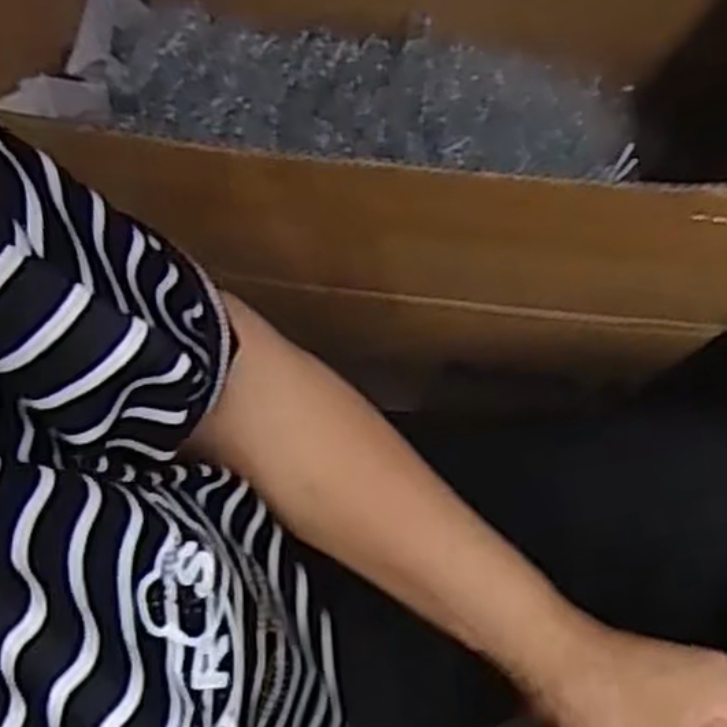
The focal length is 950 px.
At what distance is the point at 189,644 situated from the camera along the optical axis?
1.046 ft

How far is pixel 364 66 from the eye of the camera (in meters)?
0.84

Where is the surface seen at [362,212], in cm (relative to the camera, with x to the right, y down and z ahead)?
(0.1, -8.6, 53.8)

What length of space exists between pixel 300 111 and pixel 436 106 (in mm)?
123

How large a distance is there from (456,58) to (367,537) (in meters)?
0.55

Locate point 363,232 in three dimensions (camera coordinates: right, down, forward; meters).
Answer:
(0.002, -0.078, 0.557)

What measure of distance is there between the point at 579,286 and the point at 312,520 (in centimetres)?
23.9

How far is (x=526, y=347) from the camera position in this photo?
0.68 m

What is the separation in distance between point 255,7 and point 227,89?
9.3 cm

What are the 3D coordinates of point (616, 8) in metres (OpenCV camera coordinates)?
(0.225, -0.317, 0.799)

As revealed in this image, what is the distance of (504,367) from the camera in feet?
2.45

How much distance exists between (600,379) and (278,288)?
0.800 feet

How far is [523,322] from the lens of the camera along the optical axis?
2.099ft

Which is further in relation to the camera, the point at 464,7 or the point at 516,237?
the point at 464,7

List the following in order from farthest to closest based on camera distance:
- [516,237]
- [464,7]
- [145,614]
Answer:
[464,7] > [516,237] > [145,614]

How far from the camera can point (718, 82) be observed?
2.630 ft

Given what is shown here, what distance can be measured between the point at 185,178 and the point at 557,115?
43.6 centimetres

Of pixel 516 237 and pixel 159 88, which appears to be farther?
pixel 159 88

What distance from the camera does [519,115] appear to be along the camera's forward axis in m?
0.84

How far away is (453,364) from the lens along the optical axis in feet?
2.44

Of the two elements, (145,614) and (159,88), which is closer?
(145,614)

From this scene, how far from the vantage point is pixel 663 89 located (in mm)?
845

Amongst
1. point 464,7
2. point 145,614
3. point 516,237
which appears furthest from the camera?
point 464,7
